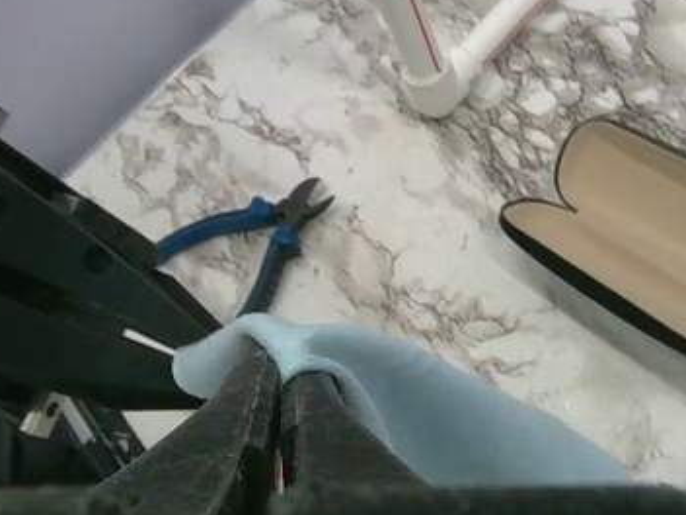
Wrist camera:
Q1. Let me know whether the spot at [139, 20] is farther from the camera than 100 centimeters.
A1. No.

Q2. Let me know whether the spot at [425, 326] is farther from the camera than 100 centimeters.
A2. No.

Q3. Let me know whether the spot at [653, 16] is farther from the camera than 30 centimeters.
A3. Yes.

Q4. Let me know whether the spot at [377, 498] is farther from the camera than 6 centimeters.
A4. No.

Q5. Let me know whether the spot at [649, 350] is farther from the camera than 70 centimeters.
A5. No.

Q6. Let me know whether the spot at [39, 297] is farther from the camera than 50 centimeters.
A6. No.

